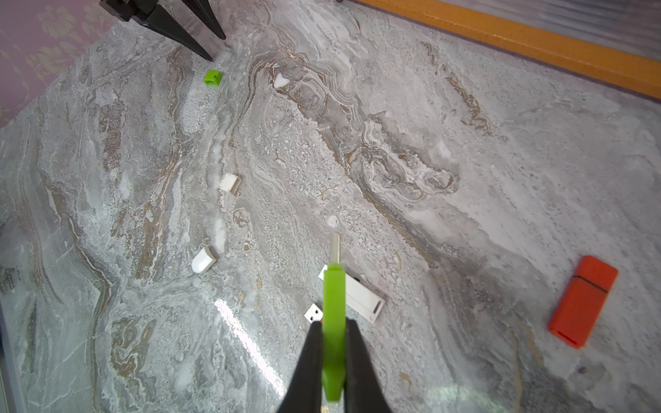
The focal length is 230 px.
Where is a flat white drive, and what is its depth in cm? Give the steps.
Pixel: (360, 296)
Endpoints: (352, 308), (366, 287)
Size in the image = √((366 − 352)² + (308 − 287)²) = 25 px
Physical size ≈ 1.8 cm
Depth = focal length × physical size / size in the image = 230 × 1.8 / 25 = 16.6 cm
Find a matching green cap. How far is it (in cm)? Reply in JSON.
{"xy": [212, 78], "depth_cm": 29.9}
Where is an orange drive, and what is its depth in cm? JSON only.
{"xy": [582, 300], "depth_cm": 14.6}
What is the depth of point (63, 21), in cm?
41.1
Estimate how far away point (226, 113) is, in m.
0.279
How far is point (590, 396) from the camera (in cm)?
13.8
